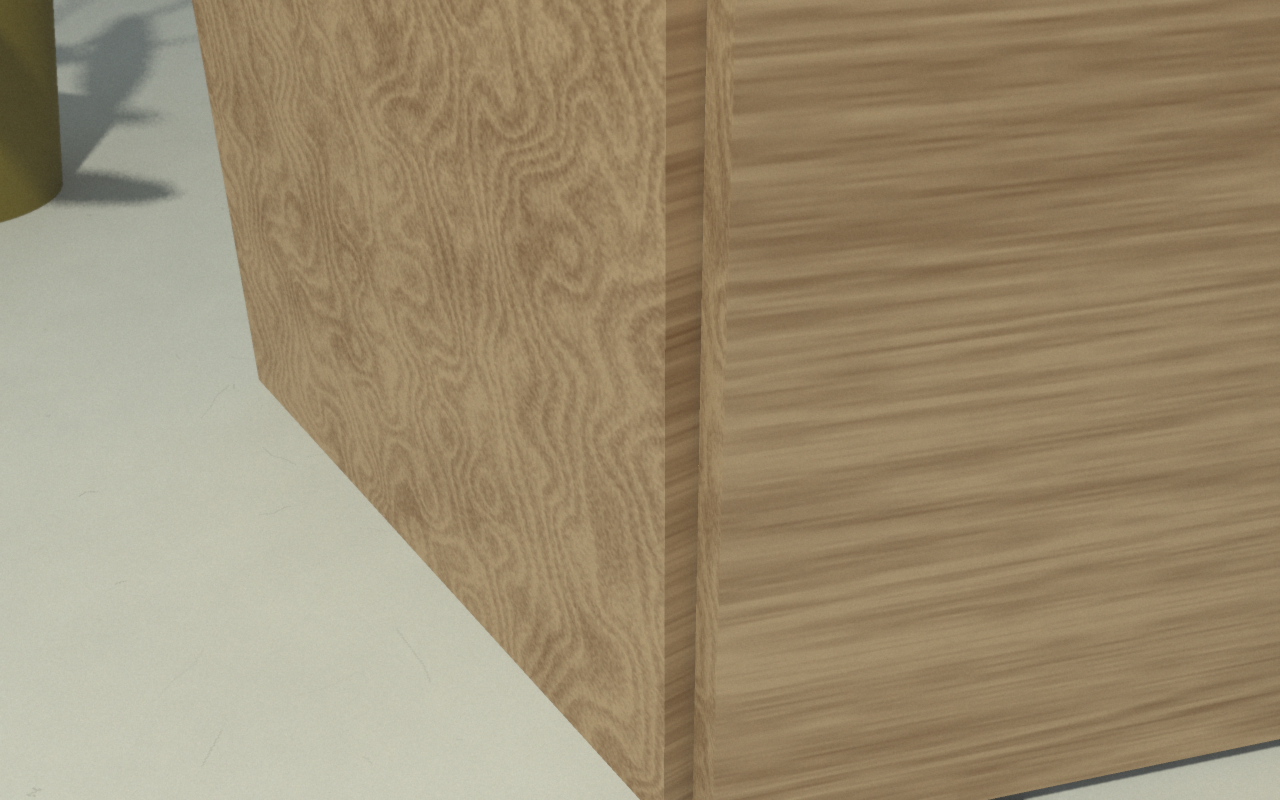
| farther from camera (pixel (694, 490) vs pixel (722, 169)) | pixel (694, 490) |
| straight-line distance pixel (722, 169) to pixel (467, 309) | 9.8 cm |
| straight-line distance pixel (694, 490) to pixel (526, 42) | 8.3 cm |
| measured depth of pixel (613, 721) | 29.2 cm |
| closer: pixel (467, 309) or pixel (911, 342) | pixel (911, 342) |
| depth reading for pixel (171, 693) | 32.1 cm |
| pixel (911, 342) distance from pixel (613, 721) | 11.4 cm |
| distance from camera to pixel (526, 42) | 23.4 cm |
